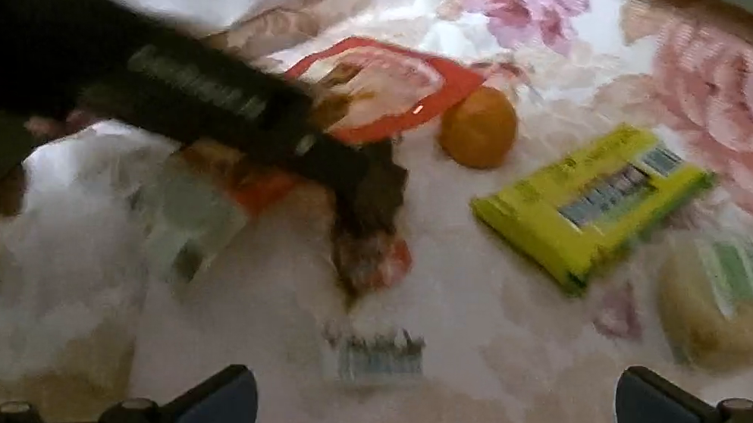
In the real world, how long is the small printed scrap at pixel [377, 360] in mm? Just the number.
32
how far away is the yellow snack packet from the camera in this shot
I need it in mm. Just the number.
208
The yellow snack packet at pixel [575, 217] is how far from the small printed scrap at pixel [377, 360] in mm? Just the number.
91
